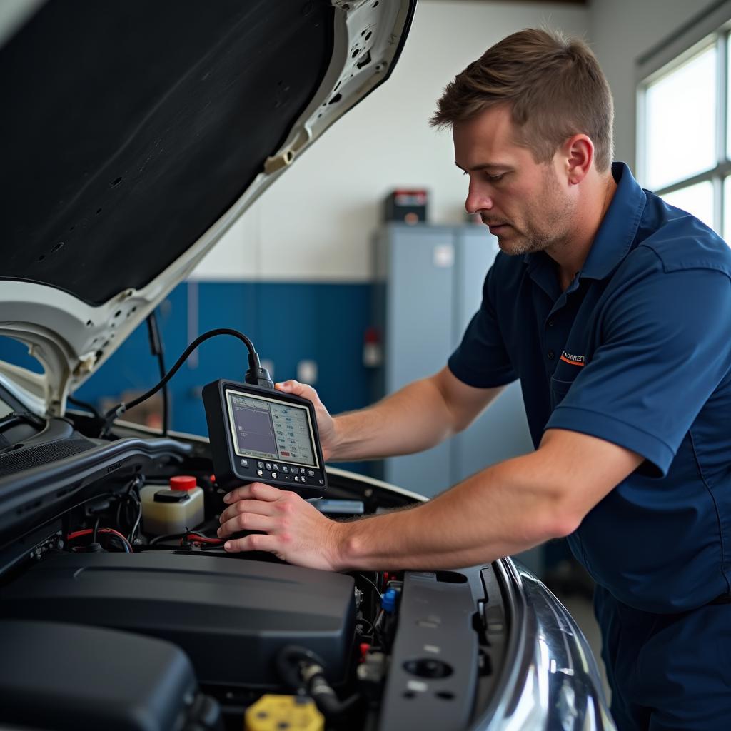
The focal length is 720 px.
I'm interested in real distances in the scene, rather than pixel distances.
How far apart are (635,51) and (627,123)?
38 centimetres

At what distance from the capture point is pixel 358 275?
15.5ft

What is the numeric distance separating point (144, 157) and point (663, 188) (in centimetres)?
348

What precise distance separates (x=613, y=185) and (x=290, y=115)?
0.62m

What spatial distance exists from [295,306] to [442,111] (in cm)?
343

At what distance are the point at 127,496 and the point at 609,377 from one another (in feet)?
2.79

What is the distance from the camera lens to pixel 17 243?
1.10 metres

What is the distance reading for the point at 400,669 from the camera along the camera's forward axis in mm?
781

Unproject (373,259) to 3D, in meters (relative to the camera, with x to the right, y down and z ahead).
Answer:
(0.05, -0.69, 4.70)

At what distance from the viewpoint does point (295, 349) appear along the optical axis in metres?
4.70

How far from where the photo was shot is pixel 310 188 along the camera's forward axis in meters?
4.65

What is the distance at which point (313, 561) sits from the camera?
3.34 feet

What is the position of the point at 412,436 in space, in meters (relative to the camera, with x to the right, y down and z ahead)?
(0.11, 0.16, 1.67)

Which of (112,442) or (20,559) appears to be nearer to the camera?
(20,559)

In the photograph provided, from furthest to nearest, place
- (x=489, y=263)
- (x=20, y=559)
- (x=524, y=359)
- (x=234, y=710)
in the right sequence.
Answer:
(x=489, y=263) > (x=524, y=359) > (x=20, y=559) > (x=234, y=710)

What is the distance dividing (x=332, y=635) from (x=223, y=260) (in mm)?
4014

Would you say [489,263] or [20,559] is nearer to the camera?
[20,559]

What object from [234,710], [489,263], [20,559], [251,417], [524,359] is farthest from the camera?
[489,263]

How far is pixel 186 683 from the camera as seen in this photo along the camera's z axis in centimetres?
68

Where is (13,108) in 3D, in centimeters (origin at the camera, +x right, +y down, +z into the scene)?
(-41, -30, 84)

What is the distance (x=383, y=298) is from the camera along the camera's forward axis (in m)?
4.38

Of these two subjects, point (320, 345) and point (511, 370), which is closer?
point (511, 370)

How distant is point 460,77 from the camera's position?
1.28 metres
